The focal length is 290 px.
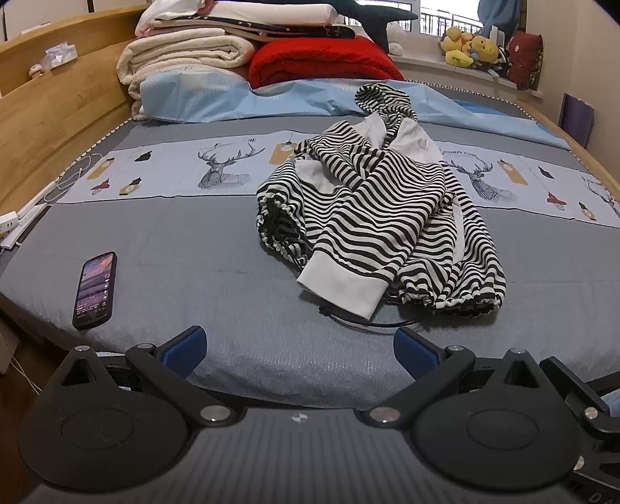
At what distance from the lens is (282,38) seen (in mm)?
899

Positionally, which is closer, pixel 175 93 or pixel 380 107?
pixel 380 107

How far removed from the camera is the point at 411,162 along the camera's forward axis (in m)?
0.459

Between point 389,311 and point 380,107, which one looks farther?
point 380,107

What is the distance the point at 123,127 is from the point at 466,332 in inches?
56.46

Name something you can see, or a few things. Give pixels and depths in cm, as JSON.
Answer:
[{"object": "grey bed", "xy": [186, 240], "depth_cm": 47.9}, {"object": "phone", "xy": [95, 289], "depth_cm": 39.6}, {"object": "white cuff", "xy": [343, 289], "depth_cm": 28.5}, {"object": "crumpled striped hoodie", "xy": [382, 209], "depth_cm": 36.5}]

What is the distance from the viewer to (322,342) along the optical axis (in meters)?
0.324

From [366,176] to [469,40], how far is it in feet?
5.247

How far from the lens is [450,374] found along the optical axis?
0.241 ft

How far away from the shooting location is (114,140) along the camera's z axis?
3.086ft

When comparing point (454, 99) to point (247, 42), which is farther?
point (454, 99)

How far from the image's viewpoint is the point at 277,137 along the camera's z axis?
0.773m

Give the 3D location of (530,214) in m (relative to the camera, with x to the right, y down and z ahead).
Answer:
(0.502, -0.100, 0.480)

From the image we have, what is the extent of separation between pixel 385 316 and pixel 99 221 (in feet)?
2.092

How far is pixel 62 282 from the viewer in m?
0.425

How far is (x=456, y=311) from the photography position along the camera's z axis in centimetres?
30.4

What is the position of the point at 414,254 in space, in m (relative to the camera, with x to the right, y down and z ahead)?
(0.136, -0.007, 0.328)

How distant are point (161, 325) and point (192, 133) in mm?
758
